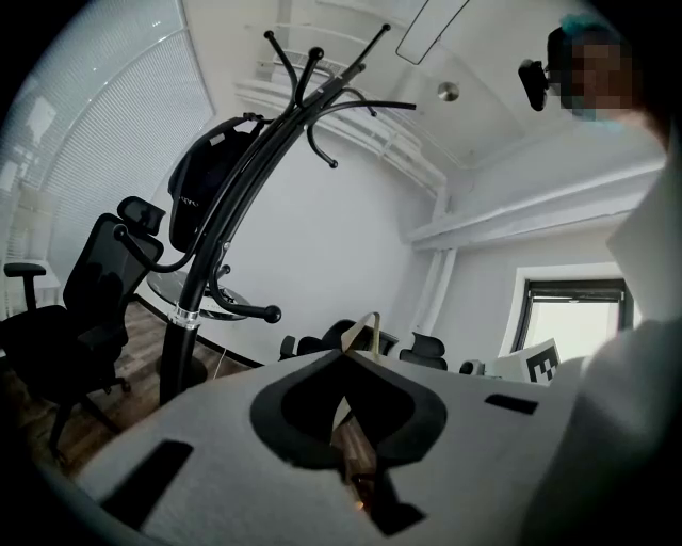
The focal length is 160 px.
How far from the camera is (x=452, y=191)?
1716 millimetres

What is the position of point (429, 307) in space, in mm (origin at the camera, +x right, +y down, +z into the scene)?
(873, 359, 1457)

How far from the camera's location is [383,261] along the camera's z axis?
1.79 meters

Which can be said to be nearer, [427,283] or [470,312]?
[470,312]

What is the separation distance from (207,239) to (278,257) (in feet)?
4.68

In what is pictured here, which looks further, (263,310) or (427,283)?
(427,283)

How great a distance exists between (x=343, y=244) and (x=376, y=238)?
1.316 feet

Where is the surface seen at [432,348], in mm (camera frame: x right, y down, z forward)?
(670, 570, 1036)

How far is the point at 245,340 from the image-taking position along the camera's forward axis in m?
1.42

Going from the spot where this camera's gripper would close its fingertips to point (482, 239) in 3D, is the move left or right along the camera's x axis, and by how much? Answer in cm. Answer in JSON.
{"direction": "right", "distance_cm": 116.0}

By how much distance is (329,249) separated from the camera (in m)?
1.66

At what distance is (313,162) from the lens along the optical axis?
5.543 ft

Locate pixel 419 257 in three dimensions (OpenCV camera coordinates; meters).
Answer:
(0.977, -0.175, 1.907)

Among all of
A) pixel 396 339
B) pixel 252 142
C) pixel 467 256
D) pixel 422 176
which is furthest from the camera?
pixel 422 176

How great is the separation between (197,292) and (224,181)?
0.534ft

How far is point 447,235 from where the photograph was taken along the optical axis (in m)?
1.43

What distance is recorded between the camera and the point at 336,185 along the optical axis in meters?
1.73

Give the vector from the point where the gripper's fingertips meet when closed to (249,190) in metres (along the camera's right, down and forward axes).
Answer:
(-0.140, -0.170, 0.089)

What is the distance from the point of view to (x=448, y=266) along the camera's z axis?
57.20 inches

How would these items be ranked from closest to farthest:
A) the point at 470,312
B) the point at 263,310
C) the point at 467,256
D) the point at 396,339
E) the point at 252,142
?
the point at 263,310 < the point at 252,142 < the point at 396,339 < the point at 470,312 < the point at 467,256

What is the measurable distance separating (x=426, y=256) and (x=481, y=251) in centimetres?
70.0

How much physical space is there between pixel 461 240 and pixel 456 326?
30.96 inches

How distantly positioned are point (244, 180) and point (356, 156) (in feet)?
6.99

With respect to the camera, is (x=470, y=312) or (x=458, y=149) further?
(x=458, y=149)

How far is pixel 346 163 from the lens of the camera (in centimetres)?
177.7

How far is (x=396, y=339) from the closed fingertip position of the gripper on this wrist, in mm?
638

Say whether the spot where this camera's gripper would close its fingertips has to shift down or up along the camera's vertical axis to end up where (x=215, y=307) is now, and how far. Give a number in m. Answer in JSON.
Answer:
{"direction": "down", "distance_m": 0.141}
